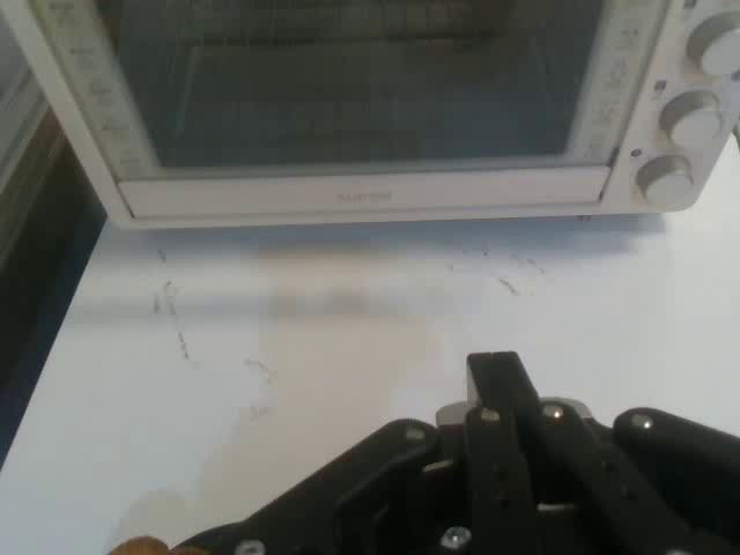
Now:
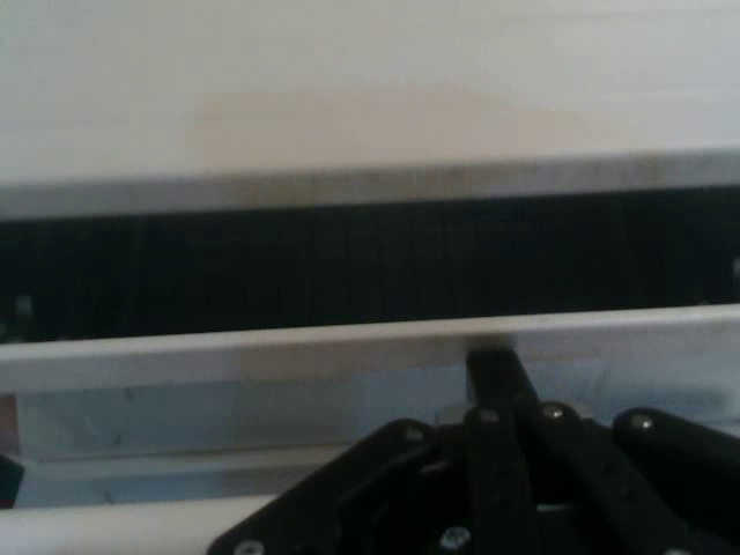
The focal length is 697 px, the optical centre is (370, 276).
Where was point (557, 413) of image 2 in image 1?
on the gripper
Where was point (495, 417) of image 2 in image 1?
on the gripper
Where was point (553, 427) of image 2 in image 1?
on the gripper
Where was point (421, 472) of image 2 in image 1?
moved
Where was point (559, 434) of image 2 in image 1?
on the gripper
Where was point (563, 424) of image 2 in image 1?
on the gripper
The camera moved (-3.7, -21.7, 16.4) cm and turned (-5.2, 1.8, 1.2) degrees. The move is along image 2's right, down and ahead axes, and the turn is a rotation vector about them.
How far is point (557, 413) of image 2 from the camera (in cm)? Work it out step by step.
Match in image 1: it moves with the camera, so can't triangulate
Depth by eye: about 13.2 cm
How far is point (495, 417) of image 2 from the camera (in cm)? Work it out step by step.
Match in image 1: it moves with the camera, so can't triangulate
Depth by eye: about 13.3 cm
